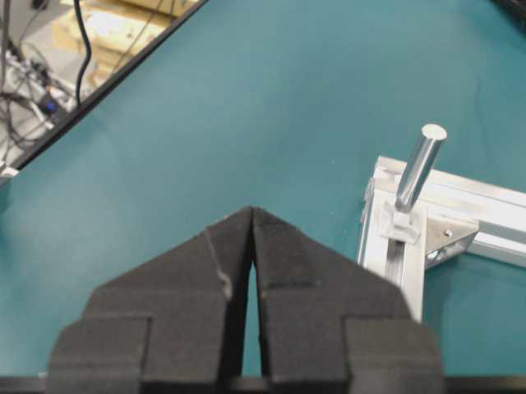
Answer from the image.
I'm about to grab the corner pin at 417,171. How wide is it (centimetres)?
Best guess: 1.2 cm.
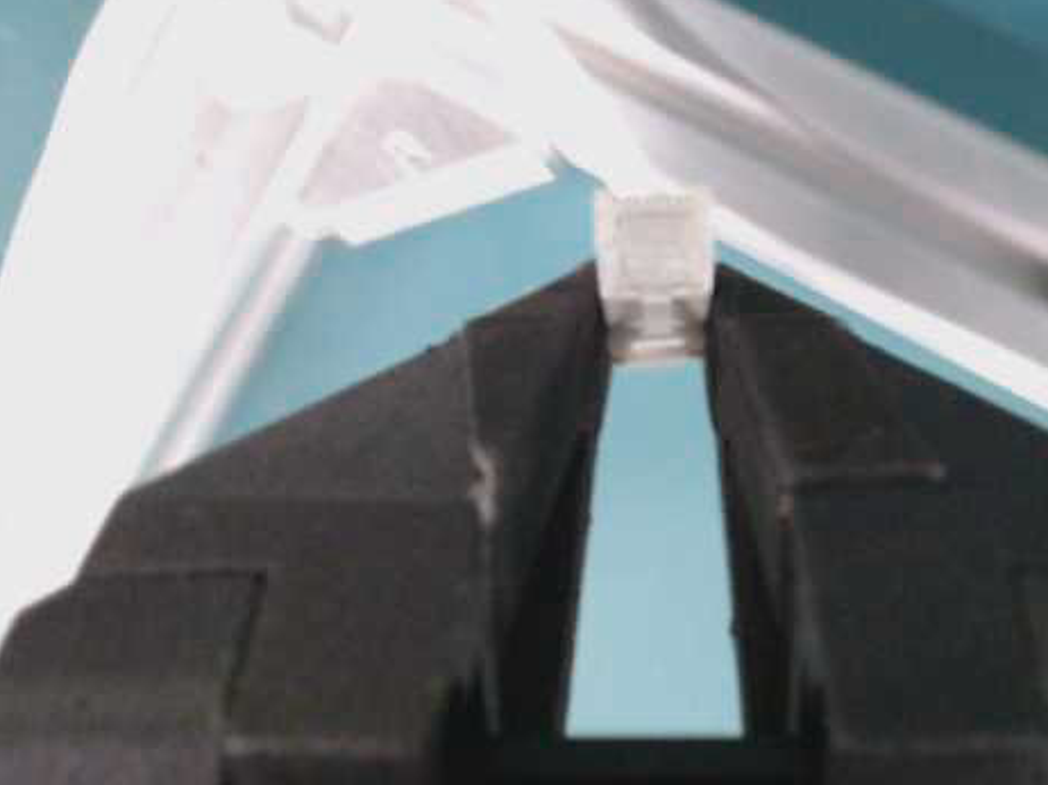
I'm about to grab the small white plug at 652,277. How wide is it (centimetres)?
Best guess: 1.2 cm.
